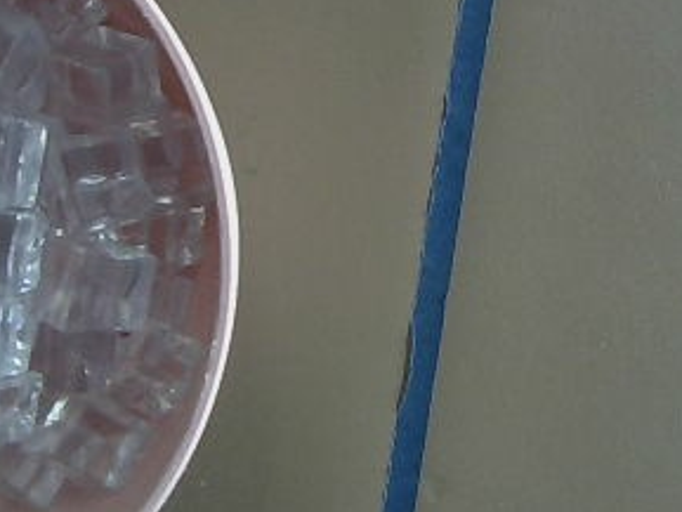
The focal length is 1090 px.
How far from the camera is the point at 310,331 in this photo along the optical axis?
355 mm

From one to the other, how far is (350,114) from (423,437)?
0.347 feet

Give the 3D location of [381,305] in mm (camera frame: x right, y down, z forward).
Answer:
(13, 16, 351)

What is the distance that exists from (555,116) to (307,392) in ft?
0.388

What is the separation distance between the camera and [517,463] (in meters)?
0.352

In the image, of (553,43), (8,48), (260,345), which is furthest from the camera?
(260,345)

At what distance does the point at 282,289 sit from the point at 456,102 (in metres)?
0.081

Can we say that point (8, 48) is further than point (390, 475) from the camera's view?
No

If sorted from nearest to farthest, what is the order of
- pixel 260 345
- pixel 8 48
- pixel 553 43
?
pixel 8 48
pixel 553 43
pixel 260 345

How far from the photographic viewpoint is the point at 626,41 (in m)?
0.331

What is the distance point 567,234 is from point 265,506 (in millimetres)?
130

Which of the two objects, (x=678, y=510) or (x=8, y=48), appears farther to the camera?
(x=678, y=510)

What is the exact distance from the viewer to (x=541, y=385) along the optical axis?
1.143ft

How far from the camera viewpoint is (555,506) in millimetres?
353

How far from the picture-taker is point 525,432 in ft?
1.151

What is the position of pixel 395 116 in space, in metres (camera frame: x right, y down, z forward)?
(0.017, -0.044, 0.342)

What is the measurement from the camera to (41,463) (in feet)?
1.049

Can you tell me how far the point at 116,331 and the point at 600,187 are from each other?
151 millimetres

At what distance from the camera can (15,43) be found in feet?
0.988

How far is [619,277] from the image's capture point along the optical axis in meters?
0.341

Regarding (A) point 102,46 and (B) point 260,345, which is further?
(B) point 260,345

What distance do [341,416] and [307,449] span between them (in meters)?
0.015

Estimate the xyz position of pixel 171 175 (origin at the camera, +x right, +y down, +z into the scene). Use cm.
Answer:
(-4.6, -2.2, 30.5)
